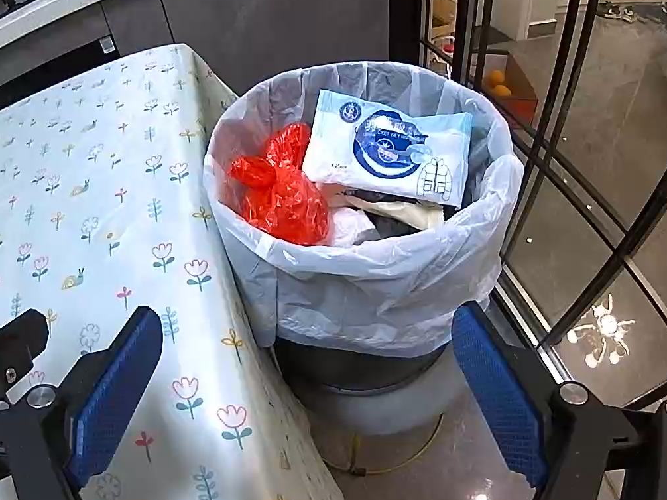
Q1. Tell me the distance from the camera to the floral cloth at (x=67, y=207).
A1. 12.0 inches.

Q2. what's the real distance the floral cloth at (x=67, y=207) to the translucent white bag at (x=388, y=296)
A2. 10.4 inches.

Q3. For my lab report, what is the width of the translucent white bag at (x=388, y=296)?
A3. 7.9 inches.

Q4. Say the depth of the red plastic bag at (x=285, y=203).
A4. 11.8 inches.

